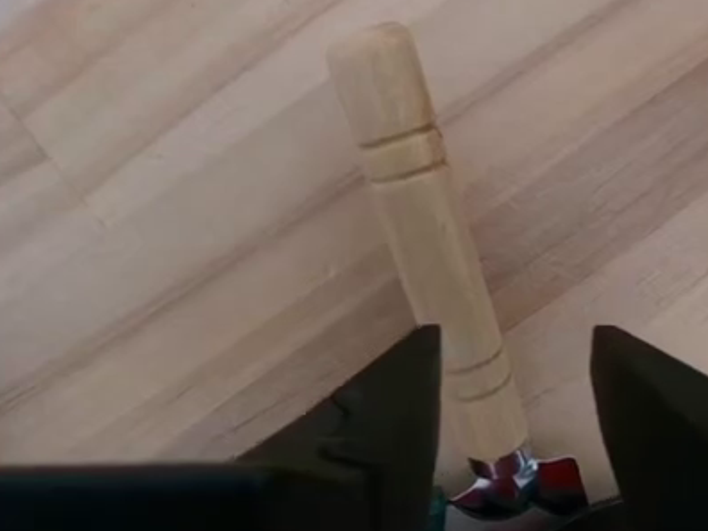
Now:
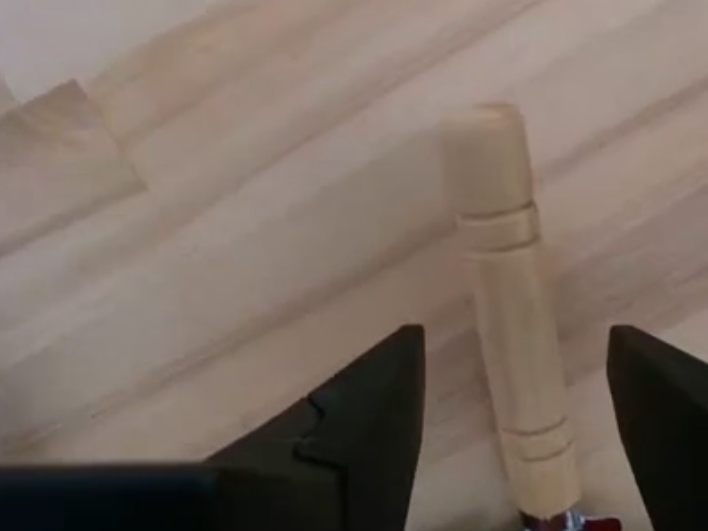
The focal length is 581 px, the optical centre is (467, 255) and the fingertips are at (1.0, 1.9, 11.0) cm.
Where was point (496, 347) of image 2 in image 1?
[412, 278]
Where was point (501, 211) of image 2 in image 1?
[397, 136]
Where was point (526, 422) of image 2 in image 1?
[458, 359]
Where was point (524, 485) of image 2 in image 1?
[464, 427]
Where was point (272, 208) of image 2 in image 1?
[182, 166]
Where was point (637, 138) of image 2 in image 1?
[558, 62]
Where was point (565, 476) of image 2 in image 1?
[508, 414]
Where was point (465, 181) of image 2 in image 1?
[363, 110]
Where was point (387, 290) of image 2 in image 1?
[308, 241]
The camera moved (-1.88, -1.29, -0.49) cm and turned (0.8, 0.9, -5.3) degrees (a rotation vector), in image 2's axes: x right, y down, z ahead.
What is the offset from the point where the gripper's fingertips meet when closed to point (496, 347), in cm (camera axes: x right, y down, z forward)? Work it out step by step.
In image 1: (412, 278)
Lens distortion: small
Corrected for the turn = (412, 278) rotated by (-0.8, -0.9, 5.3) degrees = (400, 281)
Parallax in x = 400 - 496 = -96 px
Pixels from centre = 400 - 467 = -67 px
Depth = (focal length × move right - pixels from centre × move ahead) / parallax = (581 × (-1.88) - (-67) × (-0.49)) / (-96) = (-1092.28 - 32.83) / (-96) = -1125.11 / (-96) = 11.7 cm
Right of the camera = (x - centre x) × depth / focal length = (496 - 467) × 11.7 / 581 = 0.6 cm
Down from the camera = (y - centre y) × depth / focal length = (347 - 255) × 11.7 / 581 = 1.9 cm
Offset = (right, down, depth) - fingertips = (0.6, 1.9, 11.7) - (1.0, 1.9, 11.0) = (-0.4, 0.0, 0.7) cm
Would the fingertips close on that exact spot? maybe
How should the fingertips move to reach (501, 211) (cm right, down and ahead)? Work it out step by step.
In image 1: (397, 136)
Lens distortion: small
Corrected for the turn = (397, 136) rotated by (-0.8, -0.9, 5.3) degrees = (399, 138)
Parallax in x = 399 - 501 = -102 px
Pixels from centre = 399 - 467 = -68 px
Depth = (focal length × move right - pixels from centre × move ahead) / parallax = (581 × (-1.88) - (-68) × (-0.49)) / (-102) = (-1092.28 - 33.32) / (-102) = -1125.6 / (-102) = 11.0 cm
Right of the camera = (x - centre x) × depth / focal length = (501 - 467) × 11.0 / 581 = 0.6 cm
Down from the camera = (y - centre y) × depth / focal length = (211 - 255) × 11.0 / 581 = -0.8 cm
Offset = (right, down, depth) - fingertips = (0.6, -0.8, 11.0) - (1.0, 1.9, 11.0) = (-0.4, -2.7, 0.0) cm
Would the fingertips close on that exact spot? no
